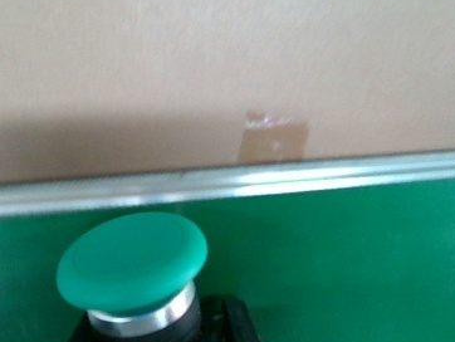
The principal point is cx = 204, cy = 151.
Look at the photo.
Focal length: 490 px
Q1. pos of the green-capped button relative to cam, x right, y down, z forward, in centimeters
A1. (-1.9, 2.9, 12.6)

